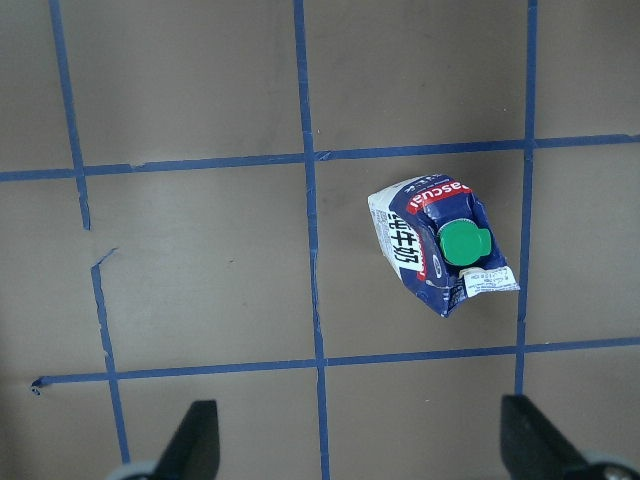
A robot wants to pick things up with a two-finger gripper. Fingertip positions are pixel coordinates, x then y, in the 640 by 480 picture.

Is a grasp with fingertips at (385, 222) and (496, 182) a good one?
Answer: Yes

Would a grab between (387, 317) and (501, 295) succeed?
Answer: No

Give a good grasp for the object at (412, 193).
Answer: [[407, 304], [516, 257]]

